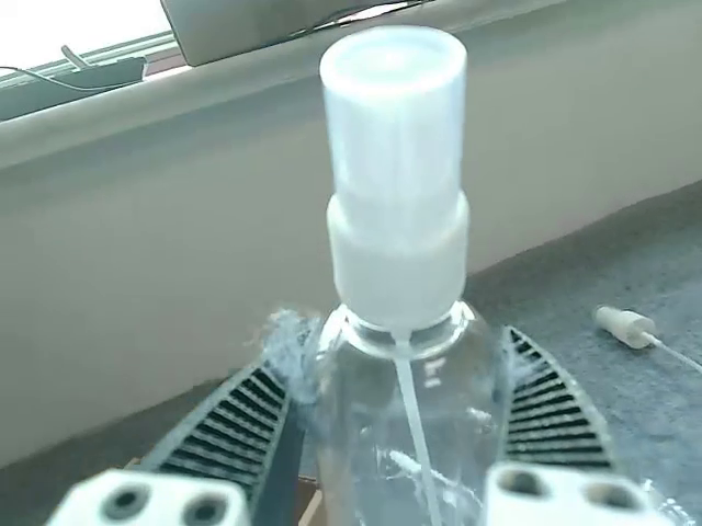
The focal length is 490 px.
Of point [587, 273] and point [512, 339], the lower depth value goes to point [512, 339].
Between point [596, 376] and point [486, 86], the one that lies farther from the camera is point [486, 86].
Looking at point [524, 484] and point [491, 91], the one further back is point [491, 91].
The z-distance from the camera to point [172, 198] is 16 inches.
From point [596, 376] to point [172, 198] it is 14 inches.
